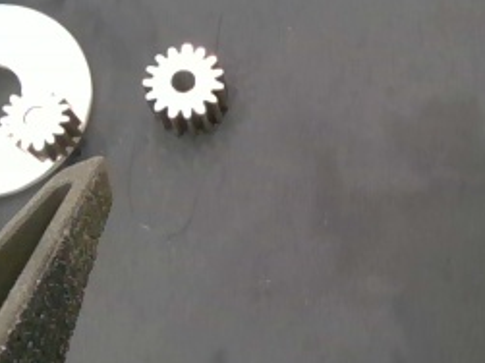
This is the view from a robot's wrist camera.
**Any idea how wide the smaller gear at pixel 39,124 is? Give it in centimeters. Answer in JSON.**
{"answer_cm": 4.7}

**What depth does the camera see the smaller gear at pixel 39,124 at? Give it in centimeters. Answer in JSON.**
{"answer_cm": 37.7}

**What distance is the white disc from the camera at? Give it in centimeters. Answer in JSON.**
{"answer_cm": 42.0}

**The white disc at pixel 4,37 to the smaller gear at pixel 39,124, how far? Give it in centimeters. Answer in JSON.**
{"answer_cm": 8.8}

